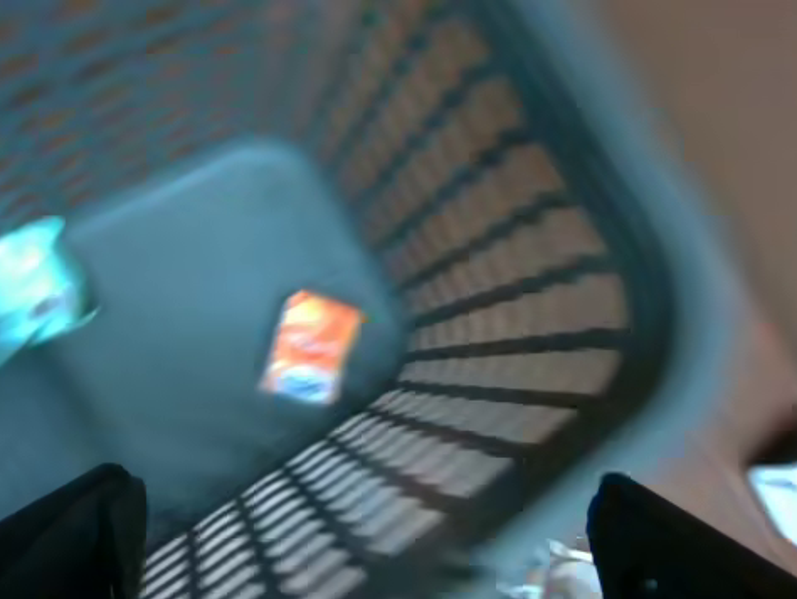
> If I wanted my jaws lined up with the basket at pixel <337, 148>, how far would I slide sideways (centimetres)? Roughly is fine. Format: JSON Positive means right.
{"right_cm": -2}
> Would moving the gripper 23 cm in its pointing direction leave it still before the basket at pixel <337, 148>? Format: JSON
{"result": true}
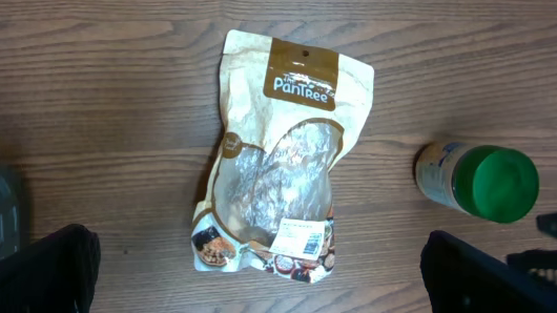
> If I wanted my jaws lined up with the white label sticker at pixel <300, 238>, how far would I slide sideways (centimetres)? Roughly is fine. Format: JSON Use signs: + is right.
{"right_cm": 4}
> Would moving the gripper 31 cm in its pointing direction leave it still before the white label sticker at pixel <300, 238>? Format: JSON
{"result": false}
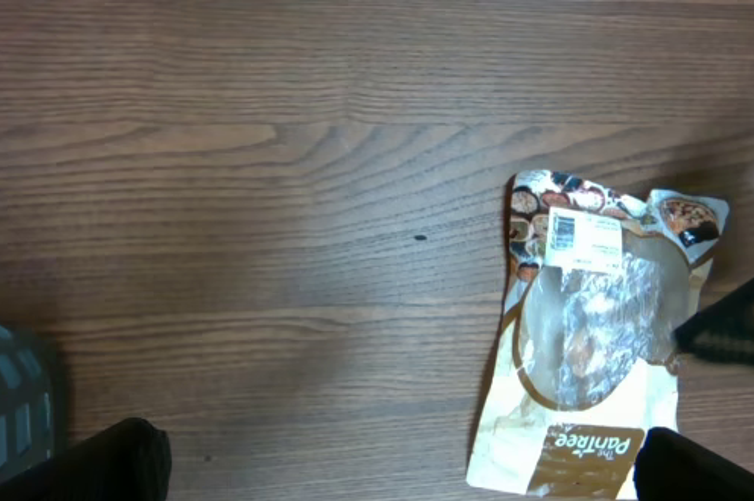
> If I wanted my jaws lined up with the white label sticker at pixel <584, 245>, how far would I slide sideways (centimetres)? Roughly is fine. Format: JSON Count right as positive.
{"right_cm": 14}
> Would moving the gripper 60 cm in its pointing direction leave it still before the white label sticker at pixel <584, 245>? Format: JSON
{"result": false}
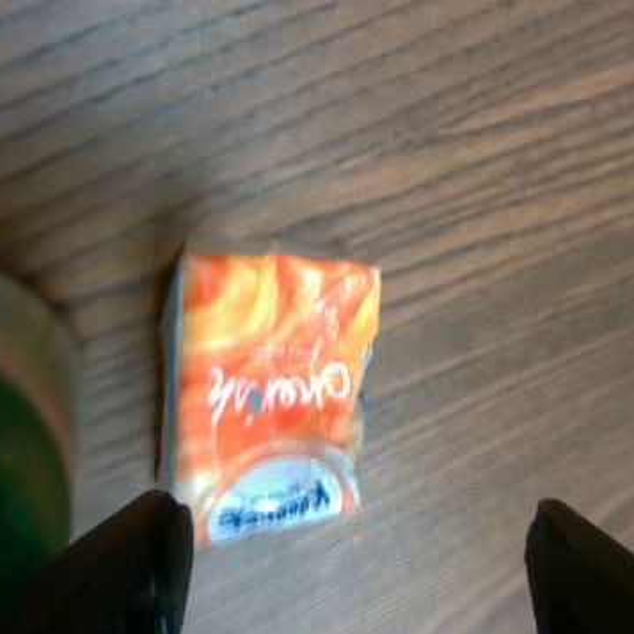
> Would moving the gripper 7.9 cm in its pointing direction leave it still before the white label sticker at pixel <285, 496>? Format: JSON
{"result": false}
